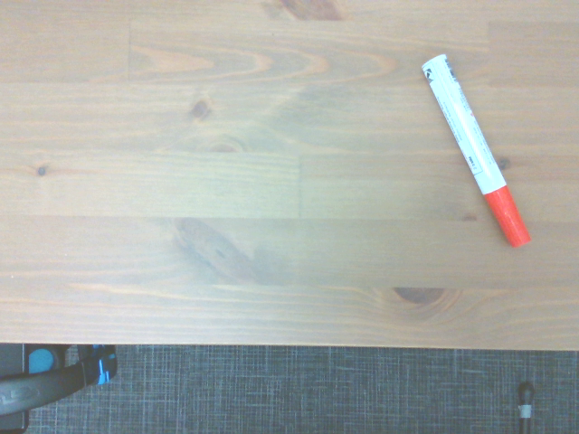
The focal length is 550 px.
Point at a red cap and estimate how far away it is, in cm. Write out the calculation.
Position in the image: (501, 202)
Edge pixels: (495, 191), (522, 244)
Size in the image = sqrt((522 - 495)**2 + (244 - 191)**2) = 59 px
Real size ~ 3.9 cm
Depth = focal length * real size / size in the image = 550 * 3.9 / 59 = 36.4 cm
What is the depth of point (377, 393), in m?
1.026
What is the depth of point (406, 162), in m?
0.370
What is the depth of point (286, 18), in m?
0.376
